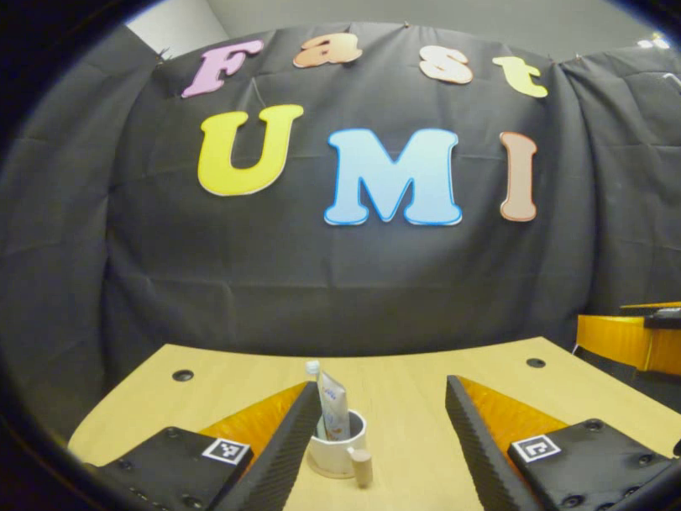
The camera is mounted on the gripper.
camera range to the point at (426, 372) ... 22.0 in.
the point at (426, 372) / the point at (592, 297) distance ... 31.4 in.
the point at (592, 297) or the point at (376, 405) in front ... The point at (376, 405).
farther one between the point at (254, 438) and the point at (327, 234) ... The point at (327, 234).
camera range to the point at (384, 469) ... 10.7 in.
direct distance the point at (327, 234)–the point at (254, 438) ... 27.0 in.
